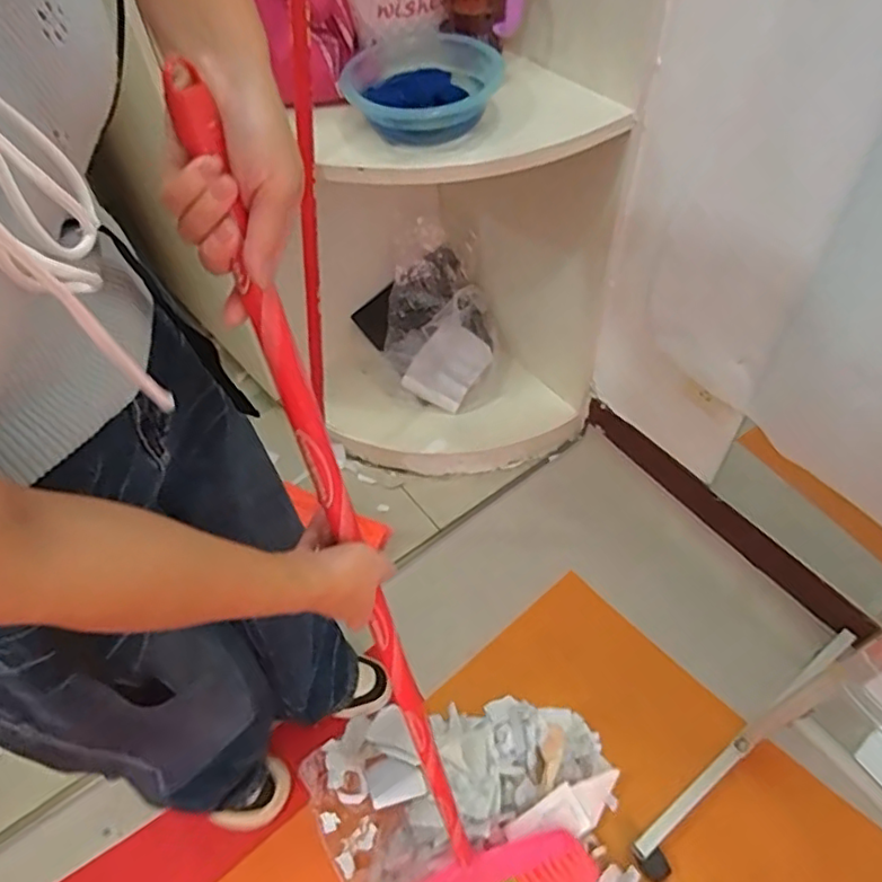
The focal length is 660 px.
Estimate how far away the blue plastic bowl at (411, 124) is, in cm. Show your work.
Endpoints: (337, 84), (501, 84)
True size ~ 20.7 cm
Size in pixels = 501 - 337 = 164 px
Distance = focal length * true size / size in pixels = 660 * 20.7 / 164 = 83.3 cm
